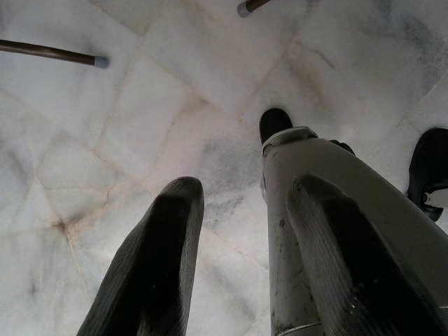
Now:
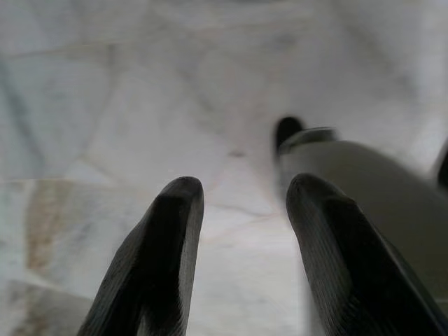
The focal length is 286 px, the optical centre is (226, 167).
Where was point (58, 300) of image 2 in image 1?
out of view
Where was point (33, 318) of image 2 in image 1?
out of view
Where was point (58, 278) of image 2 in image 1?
out of view
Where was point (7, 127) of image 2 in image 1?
out of view
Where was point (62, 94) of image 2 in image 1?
out of view
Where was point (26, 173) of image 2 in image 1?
out of view
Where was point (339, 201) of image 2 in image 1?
on the gripper
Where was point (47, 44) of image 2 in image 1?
out of view
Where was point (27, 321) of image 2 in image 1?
out of view
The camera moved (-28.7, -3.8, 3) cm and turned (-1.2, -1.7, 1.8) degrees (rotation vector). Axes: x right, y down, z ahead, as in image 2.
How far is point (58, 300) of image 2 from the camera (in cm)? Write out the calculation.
Same point in image 1: out of view, so can't triangulate
Depth by eye ≈ 86.7 cm
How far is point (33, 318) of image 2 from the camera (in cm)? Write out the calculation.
Same point in image 1: out of view, so can't triangulate
Depth by eye ≈ 89.3 cm
